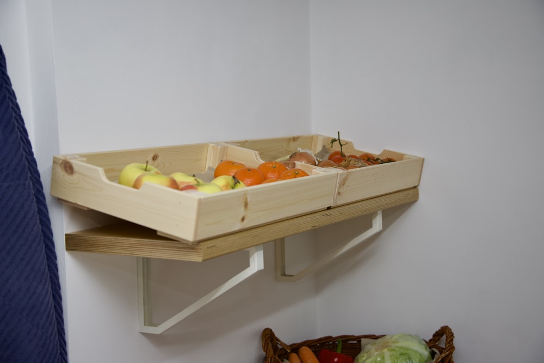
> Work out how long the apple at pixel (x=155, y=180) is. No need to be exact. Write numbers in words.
seven centimetres
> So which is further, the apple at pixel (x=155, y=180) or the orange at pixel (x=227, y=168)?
the orange
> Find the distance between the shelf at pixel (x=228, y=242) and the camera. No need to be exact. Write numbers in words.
one hundred thirty-four centimetres
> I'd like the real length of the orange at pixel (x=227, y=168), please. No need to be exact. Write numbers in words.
six centimetres
